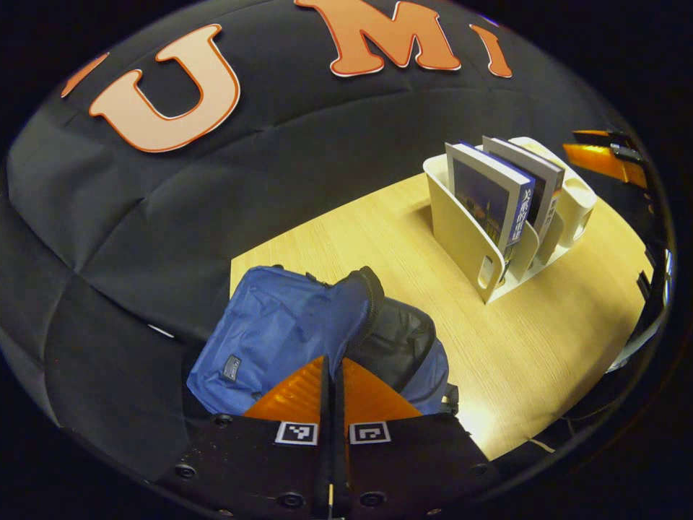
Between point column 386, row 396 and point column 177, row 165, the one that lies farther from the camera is point column 177, row 165.
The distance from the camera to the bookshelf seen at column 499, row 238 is 330 millimetres.
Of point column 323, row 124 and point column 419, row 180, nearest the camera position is point column 323, row 124.
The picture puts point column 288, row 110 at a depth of 382 millimetres.
